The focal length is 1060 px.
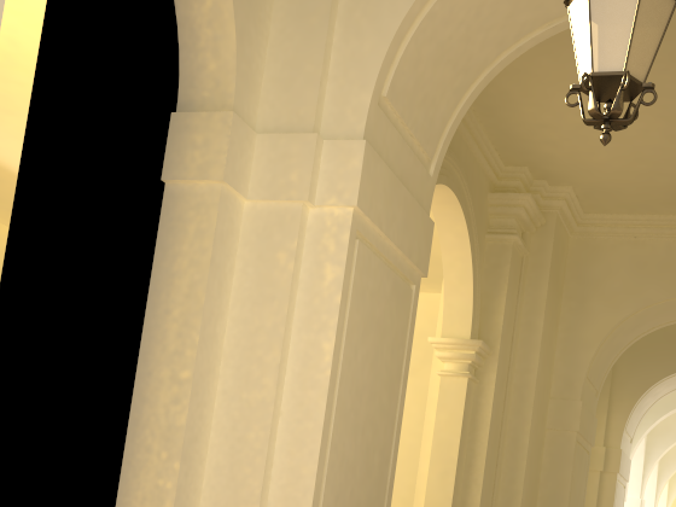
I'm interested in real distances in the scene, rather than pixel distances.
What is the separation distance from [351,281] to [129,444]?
67.0 inches

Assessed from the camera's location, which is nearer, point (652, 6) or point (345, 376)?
point (652, 6)

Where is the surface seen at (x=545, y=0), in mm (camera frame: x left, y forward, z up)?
(-1448, 7800, 1719)

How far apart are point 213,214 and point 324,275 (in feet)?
2.49

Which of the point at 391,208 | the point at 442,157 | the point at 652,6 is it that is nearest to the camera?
the point at 652,6

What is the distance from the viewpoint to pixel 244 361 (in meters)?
6.61

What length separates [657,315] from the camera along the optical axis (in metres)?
15.0

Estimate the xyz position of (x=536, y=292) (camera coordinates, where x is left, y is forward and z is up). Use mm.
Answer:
(-2611, 14008, -498)

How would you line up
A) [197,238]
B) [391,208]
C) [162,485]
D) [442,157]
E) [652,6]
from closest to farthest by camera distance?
[652,6] < [162,485] < [197,238] < [391,208] < [442,157]

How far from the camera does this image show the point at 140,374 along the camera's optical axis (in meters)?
6.50

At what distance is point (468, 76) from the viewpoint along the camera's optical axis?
8.02 metres

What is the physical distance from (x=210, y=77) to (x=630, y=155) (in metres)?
7.30

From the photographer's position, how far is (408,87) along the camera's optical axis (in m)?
7.40

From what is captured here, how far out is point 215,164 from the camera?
6.69 metres

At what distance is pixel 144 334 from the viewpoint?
21.6 feet

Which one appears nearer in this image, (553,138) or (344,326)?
(344,326)

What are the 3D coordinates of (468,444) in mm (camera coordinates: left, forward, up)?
(-1613, 12888, -2327)

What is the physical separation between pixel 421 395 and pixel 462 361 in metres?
7.22

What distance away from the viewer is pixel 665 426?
26.8 m

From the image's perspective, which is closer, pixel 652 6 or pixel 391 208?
pixel 652 6

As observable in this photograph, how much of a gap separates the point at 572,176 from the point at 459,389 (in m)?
3.15

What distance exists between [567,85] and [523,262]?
309 cm

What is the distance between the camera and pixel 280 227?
6798mm
